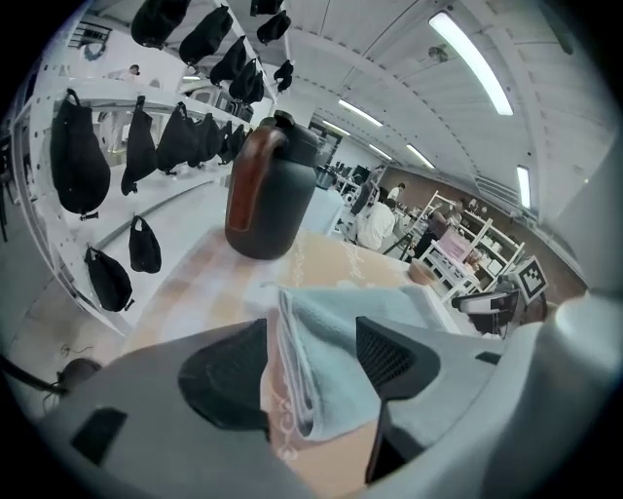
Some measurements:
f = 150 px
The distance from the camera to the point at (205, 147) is 52.8 cm.
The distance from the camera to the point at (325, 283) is 27.8 cm.
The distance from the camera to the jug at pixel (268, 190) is 17.7 cm.
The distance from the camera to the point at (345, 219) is 334.9 cm.
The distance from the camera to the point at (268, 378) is 11.9 cm.
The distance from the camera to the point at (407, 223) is 451.4 cm.
